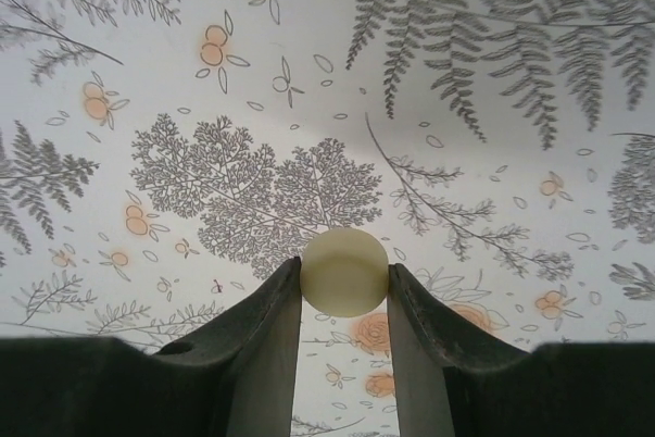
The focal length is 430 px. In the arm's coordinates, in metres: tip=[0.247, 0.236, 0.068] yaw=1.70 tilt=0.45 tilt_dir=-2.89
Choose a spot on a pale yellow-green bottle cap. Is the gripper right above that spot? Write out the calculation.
Pale yellow-green bottle cap: at (344, 271)
Where the gripper would land: (344, 269)
Offset right in the picture: about 0.001 m
Offset up in the picture: about 0.006 m
Picture right, in the arm's axes = (cos(yaw), sin(yaw)) = (cos(1.70), sin(1.70)) = (-0.129, 0.992)
Picture up, in the arm's axes = (-sin(yaw), cos(yaw)) = (-0.992, -0.129)
Move = offset right * picture right + offset up * picture up = 0.001 * (-0.129, 0.992) + 0.006 * (-0.992, -0.129) = (-0.006, 0.000) m
Goal = tip + move = (0.247, 0.236) + (-0.006, 0.000) = (0.241, 0.236) m
Length of the move = sqrt((-0.006)^2 + 0.000^2) = 0.006 m
Lined up (within 0.02 m)? 0.006 < 0.02, so yes
